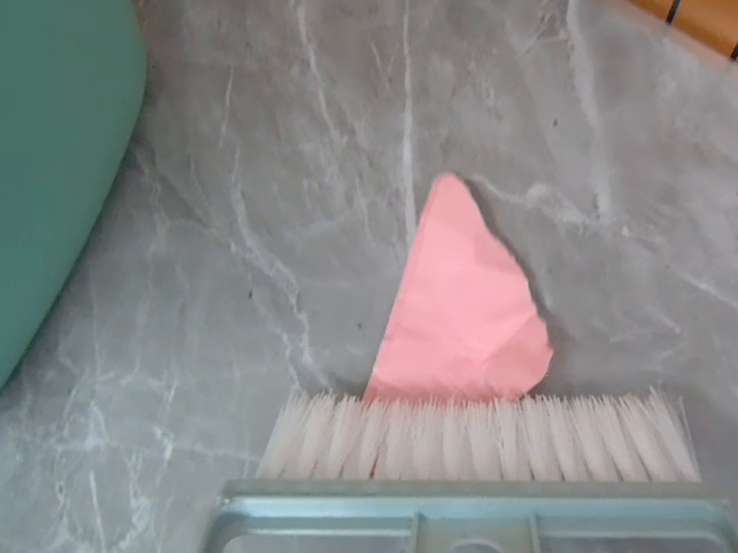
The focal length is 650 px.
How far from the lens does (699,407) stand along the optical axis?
189 mm

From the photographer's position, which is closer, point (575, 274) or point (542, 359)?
point (542, 359)

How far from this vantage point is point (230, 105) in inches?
10.15

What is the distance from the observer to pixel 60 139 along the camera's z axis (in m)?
0.19

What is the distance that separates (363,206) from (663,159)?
0.12 m

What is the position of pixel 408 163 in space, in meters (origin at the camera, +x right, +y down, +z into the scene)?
(0.016, -0.038, 0.242)

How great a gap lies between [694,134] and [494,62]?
0.278 ft

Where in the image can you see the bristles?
(476, 441)

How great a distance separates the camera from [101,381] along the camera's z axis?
205mm

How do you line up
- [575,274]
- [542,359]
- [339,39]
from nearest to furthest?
[542,359] < [575,274] < [339,39]

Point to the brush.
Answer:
[476, 501]

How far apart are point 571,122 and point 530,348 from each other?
9.8 cm

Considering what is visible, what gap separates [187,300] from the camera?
0.715ft

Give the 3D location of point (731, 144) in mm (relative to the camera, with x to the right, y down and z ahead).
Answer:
(143, -49, 240)

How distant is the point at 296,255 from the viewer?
8.83 inches

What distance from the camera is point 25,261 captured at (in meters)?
0.19

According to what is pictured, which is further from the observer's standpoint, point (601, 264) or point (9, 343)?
point (601, 264)

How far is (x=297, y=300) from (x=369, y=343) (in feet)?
0.09

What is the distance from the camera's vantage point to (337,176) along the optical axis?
9.43 inches
